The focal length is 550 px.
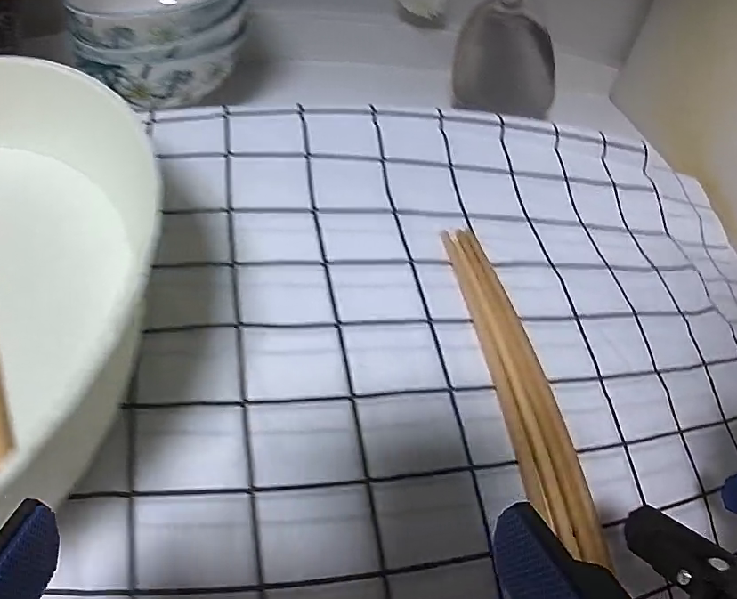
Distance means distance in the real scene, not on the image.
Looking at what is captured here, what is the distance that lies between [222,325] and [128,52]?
0.176m

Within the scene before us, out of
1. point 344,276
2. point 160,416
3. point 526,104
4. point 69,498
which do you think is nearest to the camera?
point 69,498

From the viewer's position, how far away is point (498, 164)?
14.32 inches

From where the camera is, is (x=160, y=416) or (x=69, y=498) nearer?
(x=69, y=498)

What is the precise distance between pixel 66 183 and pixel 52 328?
3.71 inches

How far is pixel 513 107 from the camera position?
398mm

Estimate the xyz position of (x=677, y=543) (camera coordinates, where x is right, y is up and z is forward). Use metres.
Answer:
(0.109, -0.078, 0.152)

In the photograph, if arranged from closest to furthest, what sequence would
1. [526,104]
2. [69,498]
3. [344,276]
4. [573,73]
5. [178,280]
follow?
[69,498]
[178,280]
[344,276]
[526,104]
[573,73]

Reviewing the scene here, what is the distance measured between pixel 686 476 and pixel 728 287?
0.199m

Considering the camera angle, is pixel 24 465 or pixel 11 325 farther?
pixel 11 325

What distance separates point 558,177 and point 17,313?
0.351m

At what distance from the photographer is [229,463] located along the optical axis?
8.06 inches

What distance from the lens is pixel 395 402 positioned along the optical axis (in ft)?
0.789

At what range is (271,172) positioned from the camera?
31.0cm

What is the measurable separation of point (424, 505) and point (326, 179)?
19.3 cm

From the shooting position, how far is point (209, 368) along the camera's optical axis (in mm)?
229

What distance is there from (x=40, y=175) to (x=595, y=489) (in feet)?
1.066

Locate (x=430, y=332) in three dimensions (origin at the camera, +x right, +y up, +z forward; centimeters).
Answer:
(3.1, -1.6, 27.0)

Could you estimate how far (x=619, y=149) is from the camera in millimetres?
398

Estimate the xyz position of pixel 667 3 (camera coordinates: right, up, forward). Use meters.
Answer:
(0.310, 0.298, 0.430)

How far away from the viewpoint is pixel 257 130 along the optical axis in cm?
31.9

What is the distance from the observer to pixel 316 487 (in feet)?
0.681

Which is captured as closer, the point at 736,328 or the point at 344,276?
the point at 344,276
